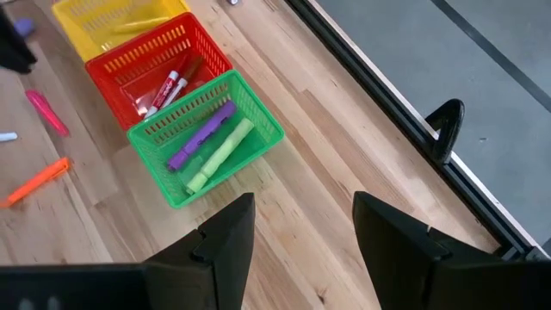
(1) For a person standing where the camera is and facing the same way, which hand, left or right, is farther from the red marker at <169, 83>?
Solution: right
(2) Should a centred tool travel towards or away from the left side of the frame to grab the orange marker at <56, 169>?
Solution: towards
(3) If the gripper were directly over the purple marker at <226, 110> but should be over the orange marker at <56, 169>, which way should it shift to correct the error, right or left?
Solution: left
